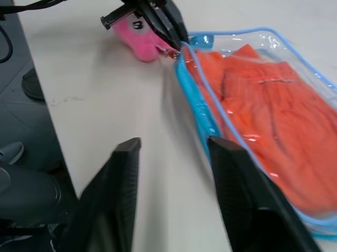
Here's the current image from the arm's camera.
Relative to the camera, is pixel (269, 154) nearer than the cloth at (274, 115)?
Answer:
yes
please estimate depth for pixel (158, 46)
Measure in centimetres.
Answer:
I'd estimate 27.2 centimetres.
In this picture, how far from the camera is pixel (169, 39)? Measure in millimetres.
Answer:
Maybe 231 millimetres.
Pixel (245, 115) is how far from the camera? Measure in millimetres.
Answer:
Pixel (245, 115) sits about 208 millimetres away.
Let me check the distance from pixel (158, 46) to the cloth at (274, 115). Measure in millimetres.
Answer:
About 165 millimetres, straight-line.
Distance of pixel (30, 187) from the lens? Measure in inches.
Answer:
Pixel (30, 187) sits about 14.0 inches away.
